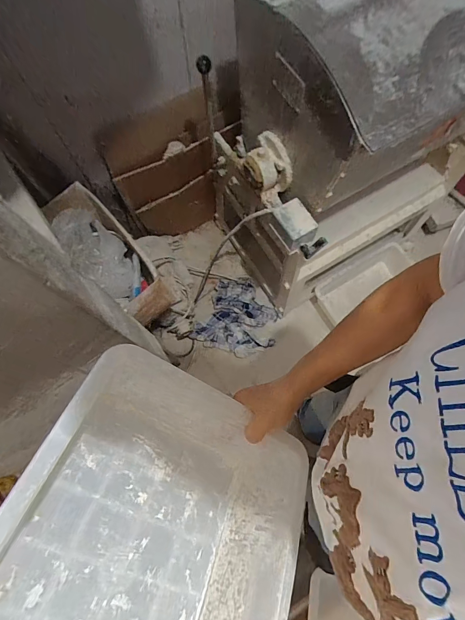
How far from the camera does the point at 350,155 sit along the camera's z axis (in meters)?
0.600

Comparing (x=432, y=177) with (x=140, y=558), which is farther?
(x=432, y=177)

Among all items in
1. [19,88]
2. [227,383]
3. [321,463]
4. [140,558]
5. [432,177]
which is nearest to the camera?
[321,463]

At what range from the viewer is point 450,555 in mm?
182

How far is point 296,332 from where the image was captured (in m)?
1.285

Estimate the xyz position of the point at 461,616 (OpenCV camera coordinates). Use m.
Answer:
(0.124, 0.166, 0.167)

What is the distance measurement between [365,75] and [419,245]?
96.8 centimetres

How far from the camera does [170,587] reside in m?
0.403

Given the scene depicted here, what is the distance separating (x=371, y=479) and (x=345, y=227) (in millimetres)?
882

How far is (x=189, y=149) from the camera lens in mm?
927

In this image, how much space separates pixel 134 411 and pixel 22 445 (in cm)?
35.4

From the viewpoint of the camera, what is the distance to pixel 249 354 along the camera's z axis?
127.4 centimetres

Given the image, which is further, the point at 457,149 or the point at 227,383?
the point at 227,383

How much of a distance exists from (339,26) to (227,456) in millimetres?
685

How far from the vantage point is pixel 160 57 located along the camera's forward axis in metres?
0.831

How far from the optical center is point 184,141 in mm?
1015

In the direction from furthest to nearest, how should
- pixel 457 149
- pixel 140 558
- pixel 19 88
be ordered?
1. pixel 457 149
2. pixel 19 88
3. pixel 140 558

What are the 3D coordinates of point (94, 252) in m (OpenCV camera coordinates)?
(-0.332, -0.137, 0.798)

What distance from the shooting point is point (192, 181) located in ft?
3.537

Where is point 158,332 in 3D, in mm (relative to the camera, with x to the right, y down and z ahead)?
(-292, 92, 1286)

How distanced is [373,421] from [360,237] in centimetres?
90.9

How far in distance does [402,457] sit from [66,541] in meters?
0.375
